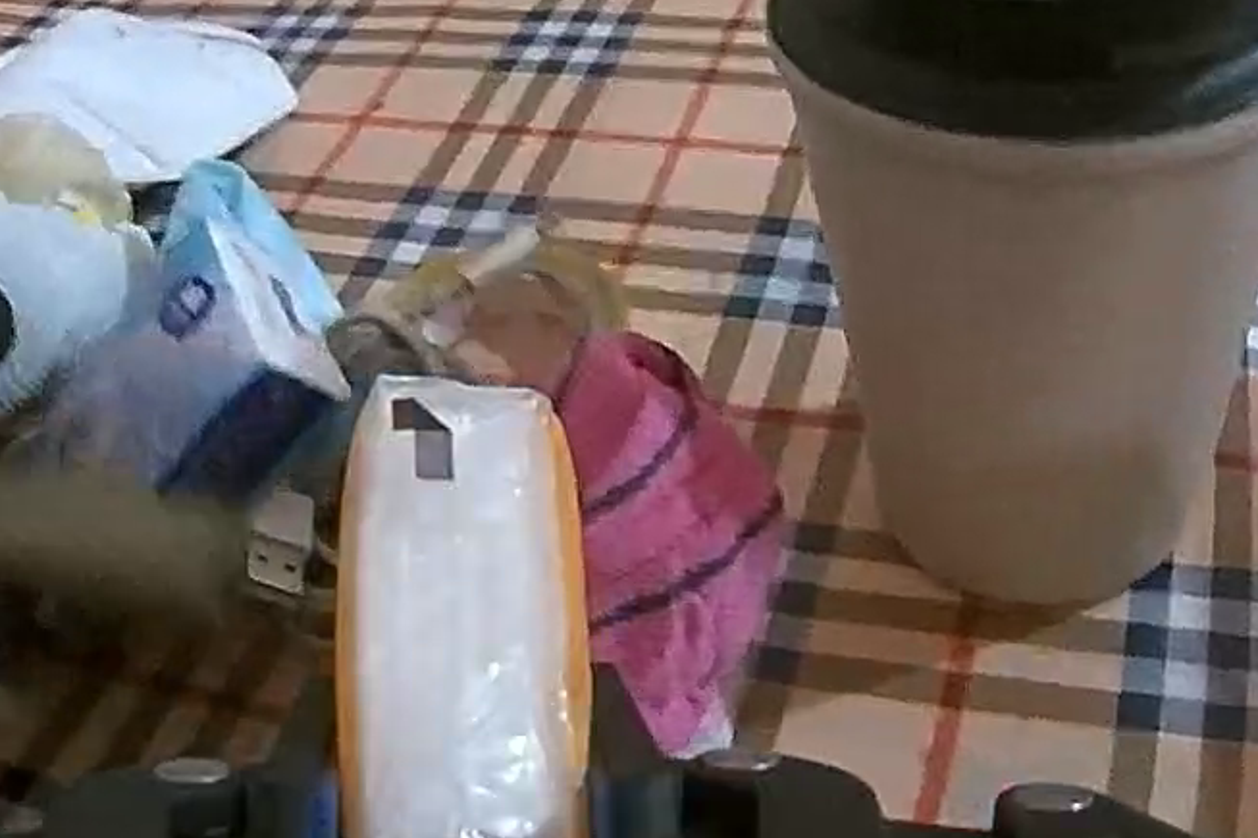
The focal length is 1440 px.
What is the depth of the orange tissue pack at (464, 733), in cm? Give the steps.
Real size ~ 2.0 cm
Edge pixels: (336, 733), (590, 733)
Size in pixels = 590 - 336 = 254 px
Depth = focal length * real size / size in pixels = 1440 * 2.0 / 254 = 11.3 cm
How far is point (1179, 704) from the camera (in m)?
0.222
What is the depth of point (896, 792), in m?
0.224
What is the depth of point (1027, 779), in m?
0.220
